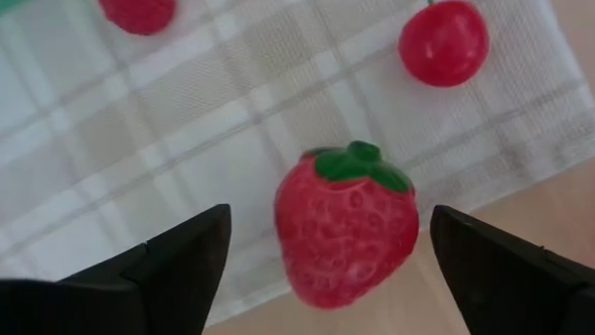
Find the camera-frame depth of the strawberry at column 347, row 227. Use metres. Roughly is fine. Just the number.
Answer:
0.08
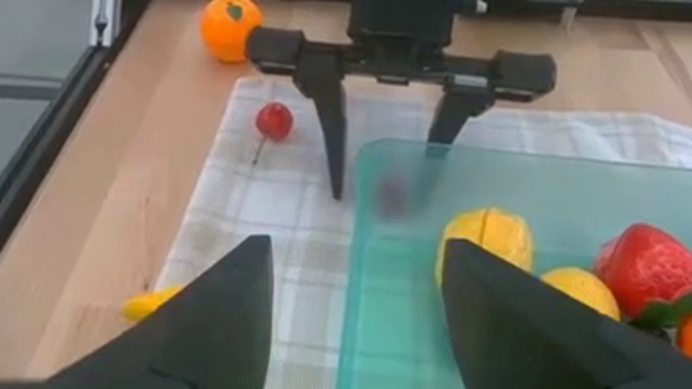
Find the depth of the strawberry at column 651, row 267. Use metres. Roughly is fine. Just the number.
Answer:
0.29
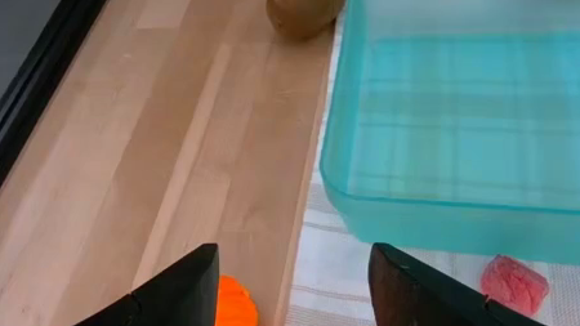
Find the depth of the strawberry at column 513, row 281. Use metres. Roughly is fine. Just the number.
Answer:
0.20
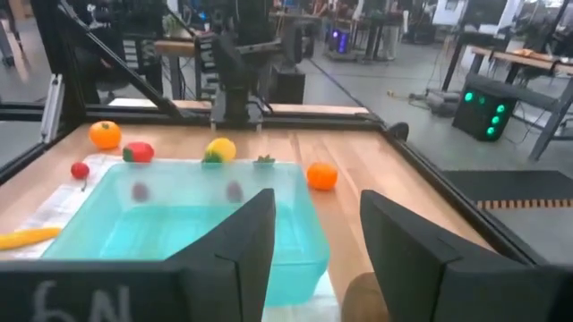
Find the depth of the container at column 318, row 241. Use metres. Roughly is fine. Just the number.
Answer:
0.30
